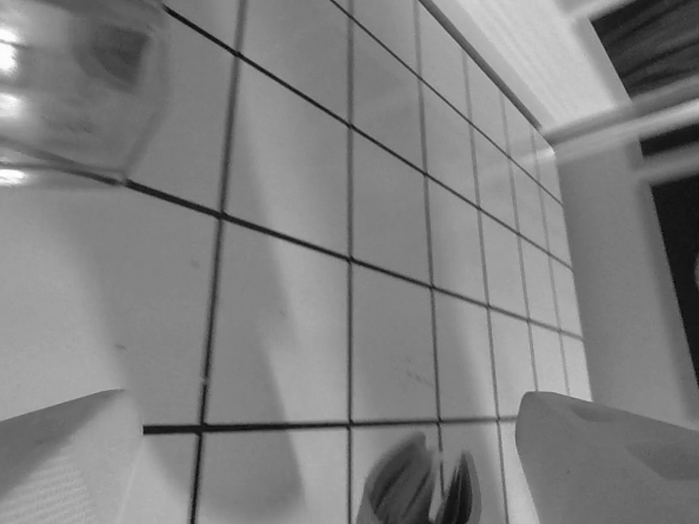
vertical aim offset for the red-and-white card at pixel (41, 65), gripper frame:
up 58 mm
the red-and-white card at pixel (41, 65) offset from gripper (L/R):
left 89 mm
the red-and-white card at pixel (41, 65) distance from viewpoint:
144 mm
